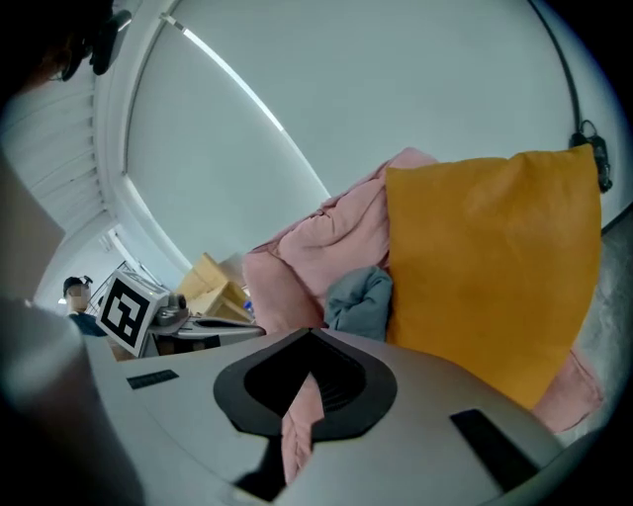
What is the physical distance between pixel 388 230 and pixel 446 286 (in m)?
0.229

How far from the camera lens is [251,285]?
1.384 ft

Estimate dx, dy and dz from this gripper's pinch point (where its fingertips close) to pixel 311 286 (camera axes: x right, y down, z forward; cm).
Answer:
(-0.7, 4.9, 34.2)

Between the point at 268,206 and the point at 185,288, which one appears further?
the point at 185,288

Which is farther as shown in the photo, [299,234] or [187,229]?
[187,229]

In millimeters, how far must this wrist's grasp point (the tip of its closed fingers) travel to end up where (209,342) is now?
128

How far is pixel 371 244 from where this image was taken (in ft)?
1.274

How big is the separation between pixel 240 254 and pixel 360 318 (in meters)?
1.132

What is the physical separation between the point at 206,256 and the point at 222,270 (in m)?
0.165

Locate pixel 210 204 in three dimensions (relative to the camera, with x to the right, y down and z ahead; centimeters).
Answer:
(-74.8, -34.7, 90.3)

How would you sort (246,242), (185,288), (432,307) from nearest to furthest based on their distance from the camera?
(432,307)
(246,242)
(185,288)

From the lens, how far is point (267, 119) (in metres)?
0.533

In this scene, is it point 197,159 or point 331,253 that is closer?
point 331,253

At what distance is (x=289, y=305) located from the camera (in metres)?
0.402

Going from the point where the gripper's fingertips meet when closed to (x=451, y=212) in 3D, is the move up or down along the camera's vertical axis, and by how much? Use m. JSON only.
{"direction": "up", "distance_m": 0.110}

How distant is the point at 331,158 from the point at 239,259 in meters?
1.062

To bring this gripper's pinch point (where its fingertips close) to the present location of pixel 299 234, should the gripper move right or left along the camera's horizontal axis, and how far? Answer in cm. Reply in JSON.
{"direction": "left", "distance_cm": 4.2}

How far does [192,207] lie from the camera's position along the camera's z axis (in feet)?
3.132

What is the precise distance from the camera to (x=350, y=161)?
53.8cm

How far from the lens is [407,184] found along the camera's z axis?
23.6 cm

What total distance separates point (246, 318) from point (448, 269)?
1.344m

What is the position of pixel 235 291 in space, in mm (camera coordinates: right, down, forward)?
(-650, 312, 1113)

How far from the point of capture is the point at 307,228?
431mm

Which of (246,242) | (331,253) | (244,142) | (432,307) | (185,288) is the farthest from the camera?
(185,288)

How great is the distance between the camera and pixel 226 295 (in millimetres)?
1063

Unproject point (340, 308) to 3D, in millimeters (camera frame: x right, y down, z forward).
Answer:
(54, 121, 309)

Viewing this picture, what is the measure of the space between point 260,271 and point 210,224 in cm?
93.9
